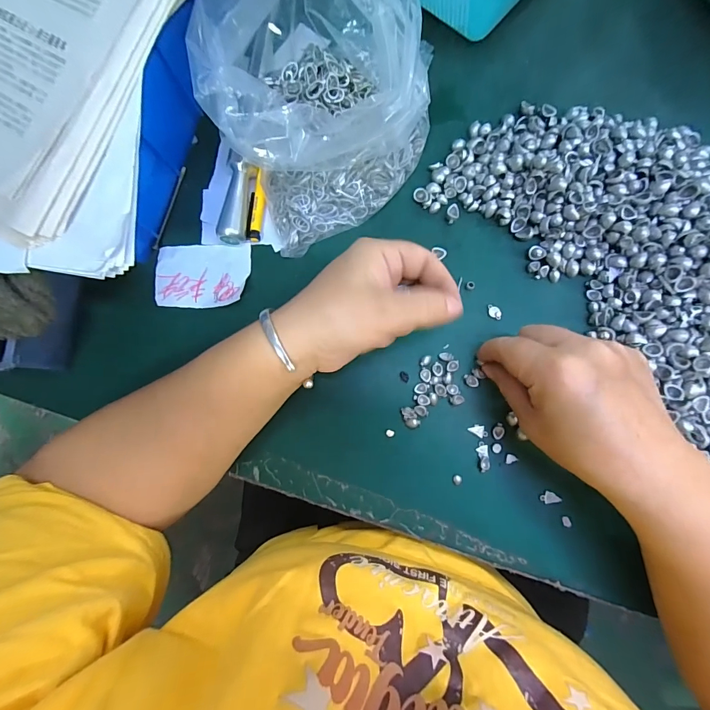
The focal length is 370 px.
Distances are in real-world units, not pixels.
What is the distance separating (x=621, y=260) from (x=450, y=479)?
202 mm

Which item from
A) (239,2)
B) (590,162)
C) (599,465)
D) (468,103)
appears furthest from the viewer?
(468,103)

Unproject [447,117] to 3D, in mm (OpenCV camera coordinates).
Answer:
(75, -194, 302)

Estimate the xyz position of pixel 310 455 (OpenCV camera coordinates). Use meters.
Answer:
(-0.033, 0.075, 0.277)

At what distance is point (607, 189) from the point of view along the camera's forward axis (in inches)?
10.71

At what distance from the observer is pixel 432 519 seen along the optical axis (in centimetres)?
26.6

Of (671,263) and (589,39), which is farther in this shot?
(589,39)

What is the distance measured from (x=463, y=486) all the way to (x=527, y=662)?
0.100 metres

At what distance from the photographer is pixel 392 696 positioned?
0.170 m

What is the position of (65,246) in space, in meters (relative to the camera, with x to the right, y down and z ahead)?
(-0.164, -0.062, 0.210)

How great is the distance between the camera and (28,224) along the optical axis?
0.664 ft

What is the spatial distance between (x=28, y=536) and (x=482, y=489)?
26.2 cm

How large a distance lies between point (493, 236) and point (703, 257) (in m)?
0.136

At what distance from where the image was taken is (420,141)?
0.935 ft

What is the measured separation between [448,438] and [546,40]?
1.110 feet

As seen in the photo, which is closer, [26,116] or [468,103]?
[26,116]

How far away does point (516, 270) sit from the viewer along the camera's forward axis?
283 mm

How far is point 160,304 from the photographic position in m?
0.295

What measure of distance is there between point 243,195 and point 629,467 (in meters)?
0.309

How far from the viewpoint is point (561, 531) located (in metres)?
0.260

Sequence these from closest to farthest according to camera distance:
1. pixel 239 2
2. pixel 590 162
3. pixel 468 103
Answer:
pixel 239 2 → pixel 590 162 → pixel 468 103

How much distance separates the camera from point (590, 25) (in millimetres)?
309

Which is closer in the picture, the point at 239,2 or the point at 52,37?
the point at 52,37
